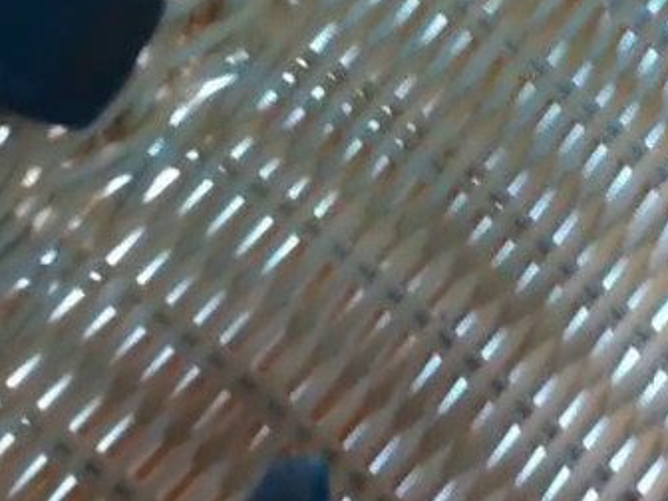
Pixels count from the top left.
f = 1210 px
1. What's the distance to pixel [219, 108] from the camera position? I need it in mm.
194 millimeters
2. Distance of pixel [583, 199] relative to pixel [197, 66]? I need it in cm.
6.6 centimeters
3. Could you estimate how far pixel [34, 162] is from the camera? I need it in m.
0.177 meters
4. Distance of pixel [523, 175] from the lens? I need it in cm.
19.6 centimeters
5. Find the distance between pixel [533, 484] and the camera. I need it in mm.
180 millimeters
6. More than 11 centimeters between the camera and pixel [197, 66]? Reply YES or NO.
YES
